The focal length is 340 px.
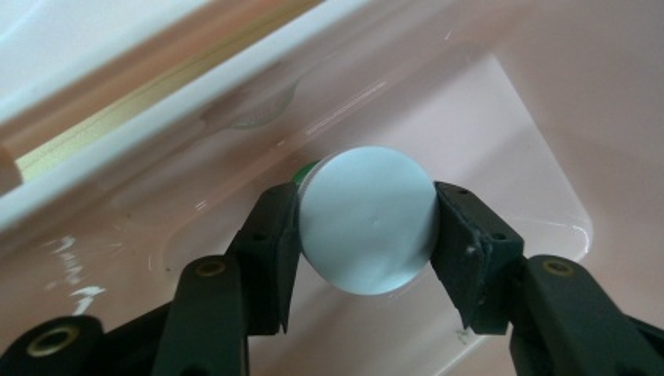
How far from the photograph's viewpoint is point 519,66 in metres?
0.177

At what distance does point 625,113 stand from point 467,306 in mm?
130

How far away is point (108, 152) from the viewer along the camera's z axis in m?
0.156

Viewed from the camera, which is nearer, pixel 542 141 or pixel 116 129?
pixel 116 129

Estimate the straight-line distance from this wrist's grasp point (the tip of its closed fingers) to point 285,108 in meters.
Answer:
0.077

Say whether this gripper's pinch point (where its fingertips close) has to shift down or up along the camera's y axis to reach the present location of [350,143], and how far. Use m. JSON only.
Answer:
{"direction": "up", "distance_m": 0.030}

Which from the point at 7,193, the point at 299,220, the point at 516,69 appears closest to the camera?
the point at 299,220

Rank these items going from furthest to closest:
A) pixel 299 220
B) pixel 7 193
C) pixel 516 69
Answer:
pixel 516 69
pixel 7 193
pixel 299 220

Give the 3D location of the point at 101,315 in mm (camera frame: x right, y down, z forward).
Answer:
(-107, 59, 156)

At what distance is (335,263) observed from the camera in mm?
90

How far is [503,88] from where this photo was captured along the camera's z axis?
0.606ft

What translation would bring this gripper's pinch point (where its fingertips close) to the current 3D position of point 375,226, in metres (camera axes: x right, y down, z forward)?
(0.002, 0.003, -0.022)

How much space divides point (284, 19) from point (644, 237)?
0.208 metres

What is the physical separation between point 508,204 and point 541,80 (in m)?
0.066

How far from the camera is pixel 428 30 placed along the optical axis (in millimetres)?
174

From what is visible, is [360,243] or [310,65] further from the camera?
[310,65]

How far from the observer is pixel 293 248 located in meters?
0.087

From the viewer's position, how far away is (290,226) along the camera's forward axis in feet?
0.278

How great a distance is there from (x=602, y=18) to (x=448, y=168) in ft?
0.282

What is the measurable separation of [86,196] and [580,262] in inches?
10.27

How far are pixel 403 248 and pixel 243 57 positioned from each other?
12.4cm

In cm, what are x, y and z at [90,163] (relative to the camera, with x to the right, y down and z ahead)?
(-11.1, -1.1, 15.4)

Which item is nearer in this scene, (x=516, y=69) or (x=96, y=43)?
(x=96, y=43)

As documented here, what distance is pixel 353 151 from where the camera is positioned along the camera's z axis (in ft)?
0.301

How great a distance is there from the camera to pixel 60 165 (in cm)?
15.2

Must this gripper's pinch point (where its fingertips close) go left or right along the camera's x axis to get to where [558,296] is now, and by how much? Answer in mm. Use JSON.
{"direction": "right", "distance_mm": 30}

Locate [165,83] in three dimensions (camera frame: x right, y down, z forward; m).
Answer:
(-0.079, -0.049, 0.159)
